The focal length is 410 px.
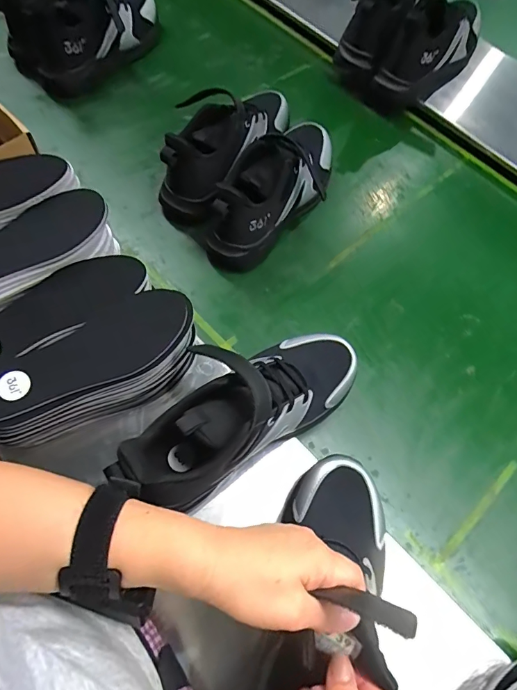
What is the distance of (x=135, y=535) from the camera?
0.246 m

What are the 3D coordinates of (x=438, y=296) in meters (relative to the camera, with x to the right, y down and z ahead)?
(0.250, -0.067, 0.572)

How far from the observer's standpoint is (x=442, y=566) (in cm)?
43.2

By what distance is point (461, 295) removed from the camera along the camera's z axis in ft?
1.891

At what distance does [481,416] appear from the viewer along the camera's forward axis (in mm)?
503

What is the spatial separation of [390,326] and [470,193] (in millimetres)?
299

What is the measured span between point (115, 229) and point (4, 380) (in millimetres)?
271

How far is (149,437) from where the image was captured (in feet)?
1.118

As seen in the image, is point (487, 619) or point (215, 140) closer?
point (487, 619)

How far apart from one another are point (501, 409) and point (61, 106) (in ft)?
2.546

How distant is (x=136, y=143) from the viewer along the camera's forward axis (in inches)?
25.81

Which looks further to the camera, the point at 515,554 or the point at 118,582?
the point at 515,554

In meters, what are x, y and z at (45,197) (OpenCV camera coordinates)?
(-0.227, -0.157, 0.439)

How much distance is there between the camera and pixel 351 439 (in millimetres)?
482

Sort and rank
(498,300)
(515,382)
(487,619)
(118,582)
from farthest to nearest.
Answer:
(498,300) > (515,382) > (487,619) > (118,582)

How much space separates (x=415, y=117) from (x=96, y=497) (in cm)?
77.6

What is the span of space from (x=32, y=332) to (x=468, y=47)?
832mm

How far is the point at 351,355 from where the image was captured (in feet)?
1.449

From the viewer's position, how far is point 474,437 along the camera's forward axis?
19.39 inches

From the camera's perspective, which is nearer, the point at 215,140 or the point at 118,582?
the point at 118,582

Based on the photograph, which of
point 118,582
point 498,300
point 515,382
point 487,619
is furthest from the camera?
point 498,300

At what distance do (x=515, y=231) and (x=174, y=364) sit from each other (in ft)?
1.841

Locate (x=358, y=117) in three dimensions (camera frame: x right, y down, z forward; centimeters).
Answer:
(16.9, -38.4, 69.6)
